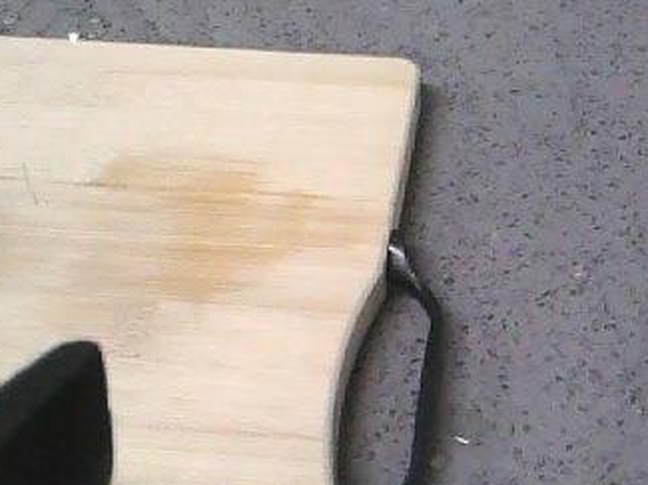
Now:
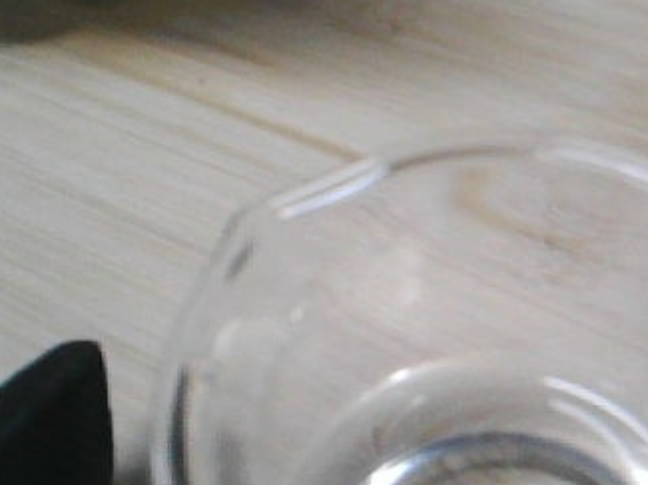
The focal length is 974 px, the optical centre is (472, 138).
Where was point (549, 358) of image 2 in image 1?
hidden
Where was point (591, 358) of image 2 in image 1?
hidden
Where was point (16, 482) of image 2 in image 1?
on the gripper
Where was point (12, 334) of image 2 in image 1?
out of view
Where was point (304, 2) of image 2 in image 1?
out of view
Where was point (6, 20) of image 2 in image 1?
out of view
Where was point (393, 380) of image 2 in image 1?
out of view
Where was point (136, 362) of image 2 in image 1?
out of view
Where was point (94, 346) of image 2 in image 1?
on the gripper
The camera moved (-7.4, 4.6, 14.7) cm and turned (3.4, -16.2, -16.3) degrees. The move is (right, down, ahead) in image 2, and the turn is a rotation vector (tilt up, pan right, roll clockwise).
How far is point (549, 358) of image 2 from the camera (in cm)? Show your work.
Match in image 1: hidden, so can't triangulate
Depth by eye: about 14.2 cm
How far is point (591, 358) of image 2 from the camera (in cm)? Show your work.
Match in image 1: hidden, so can't triangulate
Depth by eye: about 14.2 cm
